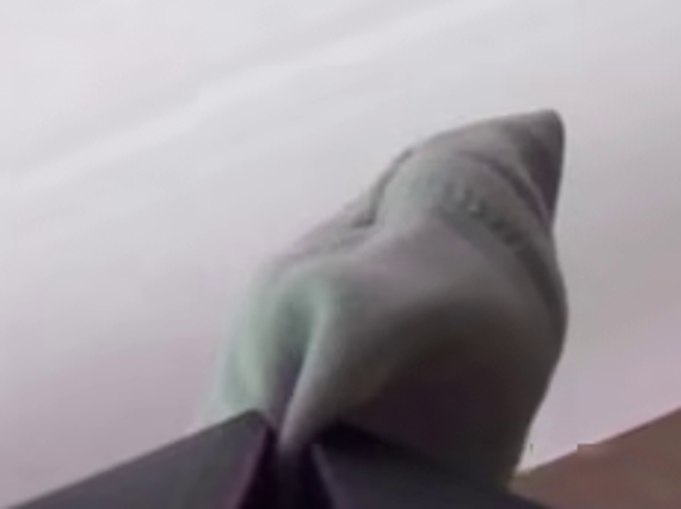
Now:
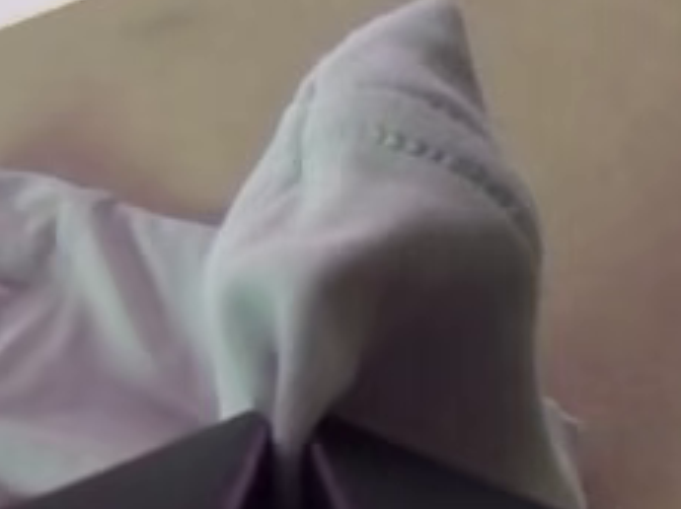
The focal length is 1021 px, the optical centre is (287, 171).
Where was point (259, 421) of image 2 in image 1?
on the gripper
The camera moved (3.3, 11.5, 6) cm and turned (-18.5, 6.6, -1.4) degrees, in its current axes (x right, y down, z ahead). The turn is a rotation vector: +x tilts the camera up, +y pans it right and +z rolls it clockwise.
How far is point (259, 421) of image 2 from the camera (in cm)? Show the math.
Match in image 1: it moves with the camera, so can't triangulate
Depth by eye ≈ 10.1 cm
